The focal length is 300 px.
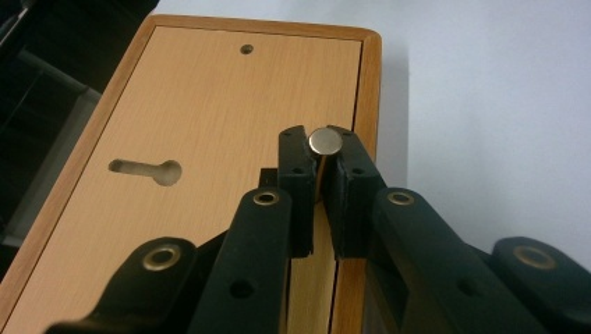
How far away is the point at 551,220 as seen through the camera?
0.09 metres

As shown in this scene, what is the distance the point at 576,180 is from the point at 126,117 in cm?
16.4

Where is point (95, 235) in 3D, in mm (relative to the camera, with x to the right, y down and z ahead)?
(-68, 23, 102)

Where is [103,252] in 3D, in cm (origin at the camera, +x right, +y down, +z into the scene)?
(-6.4, 2.8, 10.0)

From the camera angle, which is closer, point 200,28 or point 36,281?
point 36,281

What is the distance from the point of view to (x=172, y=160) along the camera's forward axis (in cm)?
11.4

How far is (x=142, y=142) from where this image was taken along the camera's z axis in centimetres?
11.9

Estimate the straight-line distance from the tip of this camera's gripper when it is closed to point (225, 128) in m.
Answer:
0.04

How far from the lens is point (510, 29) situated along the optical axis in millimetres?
129

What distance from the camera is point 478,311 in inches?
1.74

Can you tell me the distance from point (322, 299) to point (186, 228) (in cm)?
5.1

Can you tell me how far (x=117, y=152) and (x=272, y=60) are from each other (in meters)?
0.08

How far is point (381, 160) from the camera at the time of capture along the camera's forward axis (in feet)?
0.45

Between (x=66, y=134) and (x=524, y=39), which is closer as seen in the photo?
(x=524, y=39)

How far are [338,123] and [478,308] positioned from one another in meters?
0.09

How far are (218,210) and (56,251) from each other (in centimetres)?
5.4

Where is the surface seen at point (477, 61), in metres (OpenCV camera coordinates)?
(0.079, -0.046, 0.131)

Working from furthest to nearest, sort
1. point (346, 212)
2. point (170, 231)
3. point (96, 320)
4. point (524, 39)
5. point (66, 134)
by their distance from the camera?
point (66, 134) → point (524, 39) → point (170, 231) → point (346, 212) → point (96, 320)

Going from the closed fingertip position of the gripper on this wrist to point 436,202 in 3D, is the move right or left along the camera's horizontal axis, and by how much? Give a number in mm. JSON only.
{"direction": "right", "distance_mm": 49}

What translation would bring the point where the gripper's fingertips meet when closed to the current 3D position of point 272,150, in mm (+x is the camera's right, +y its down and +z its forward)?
(-14, -2, 8)

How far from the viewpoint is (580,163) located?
0.315 ft

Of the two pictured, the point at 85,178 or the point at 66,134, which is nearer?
the point at 85,178

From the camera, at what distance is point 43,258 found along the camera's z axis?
9.8 cm

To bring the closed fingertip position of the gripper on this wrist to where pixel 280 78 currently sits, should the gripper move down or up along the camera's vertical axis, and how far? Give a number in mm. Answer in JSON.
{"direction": "up", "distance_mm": 34}

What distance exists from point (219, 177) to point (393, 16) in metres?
0.14

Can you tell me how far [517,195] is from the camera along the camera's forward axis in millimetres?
101

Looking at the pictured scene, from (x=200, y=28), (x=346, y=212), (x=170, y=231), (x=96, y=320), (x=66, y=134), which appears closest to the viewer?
(x=96, y=320)
